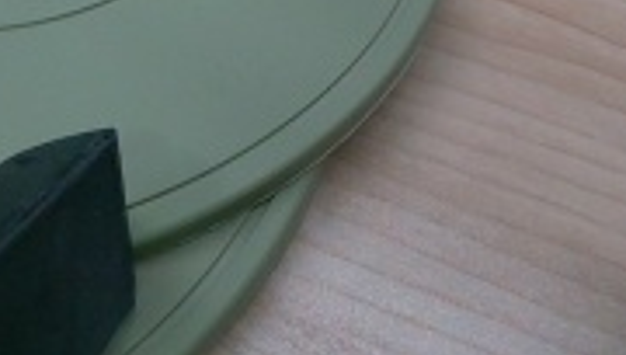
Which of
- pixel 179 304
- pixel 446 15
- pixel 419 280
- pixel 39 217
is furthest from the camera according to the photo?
pixel 446 15

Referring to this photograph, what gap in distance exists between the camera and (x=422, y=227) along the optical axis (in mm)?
120

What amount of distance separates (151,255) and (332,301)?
0.031 m

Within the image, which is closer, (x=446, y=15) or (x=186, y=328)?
(x=186, y=328)

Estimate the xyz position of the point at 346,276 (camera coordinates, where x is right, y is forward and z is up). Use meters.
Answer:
(0.005, 0.116, -0.015)

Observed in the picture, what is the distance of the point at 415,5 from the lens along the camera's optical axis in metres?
0.110

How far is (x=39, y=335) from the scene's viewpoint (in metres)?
0.074

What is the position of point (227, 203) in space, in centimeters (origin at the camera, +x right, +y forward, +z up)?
(-1.0, 9.4, -0.3)

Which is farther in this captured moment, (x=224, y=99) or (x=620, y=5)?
(x=620, y=5)

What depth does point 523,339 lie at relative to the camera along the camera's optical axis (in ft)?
0.368

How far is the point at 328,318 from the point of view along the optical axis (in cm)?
11.4

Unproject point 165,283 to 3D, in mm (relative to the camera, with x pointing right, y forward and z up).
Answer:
(-17, 93, -12)

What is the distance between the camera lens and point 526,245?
119 mm

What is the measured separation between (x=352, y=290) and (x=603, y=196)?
45 mm

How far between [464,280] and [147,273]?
0.049 metres

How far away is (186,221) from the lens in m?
0.093

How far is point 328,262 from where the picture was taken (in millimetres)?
118

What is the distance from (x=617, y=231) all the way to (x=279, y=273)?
5.5cm

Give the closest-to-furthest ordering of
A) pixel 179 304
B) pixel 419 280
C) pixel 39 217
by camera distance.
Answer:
pixel 39 217
pixel 179 304
pixel 419 280

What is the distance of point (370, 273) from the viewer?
117 millimetres
